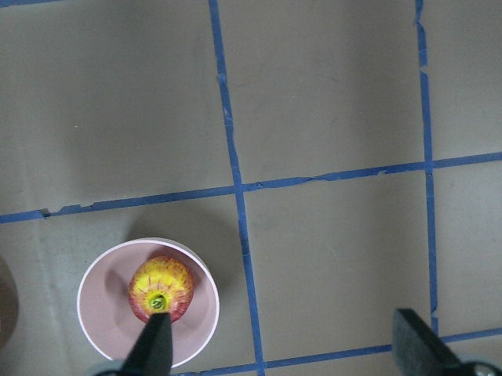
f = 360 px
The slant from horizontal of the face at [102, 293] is 60 deg.
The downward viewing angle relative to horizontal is 80 deg.
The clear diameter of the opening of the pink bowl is 14.4 centimetres.
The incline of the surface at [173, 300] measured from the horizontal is 13 deg.
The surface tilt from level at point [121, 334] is 74 deg.
